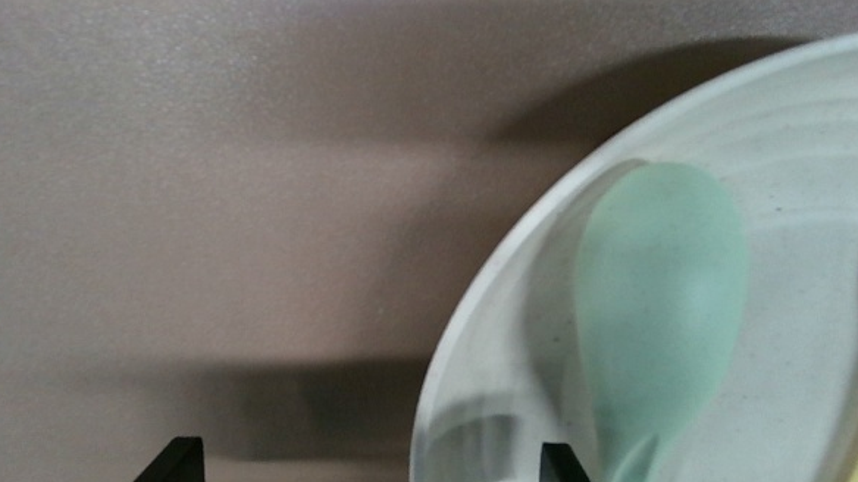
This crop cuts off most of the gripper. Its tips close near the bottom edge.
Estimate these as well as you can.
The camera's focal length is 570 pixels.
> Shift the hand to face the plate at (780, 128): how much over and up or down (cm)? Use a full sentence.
In the plane normal to the approach direction, the tool must move to align with the plate at (780, 128) by 9.3cm right and 9.4cm up.
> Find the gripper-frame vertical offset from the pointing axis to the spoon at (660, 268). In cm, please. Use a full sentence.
In gripper coordinates, the vertical delta from the gripper's pointing axis to the spoon at (660, 268) is 6.2cm up.
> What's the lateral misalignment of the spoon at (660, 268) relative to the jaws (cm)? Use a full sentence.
Measured sideways from the fingers, the position of the spoon at (660, 268) is 7.0cm right.
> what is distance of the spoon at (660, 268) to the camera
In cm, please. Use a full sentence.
From the viewpoint of this photo, the spoon at (660, 268) is 13.5cm away.
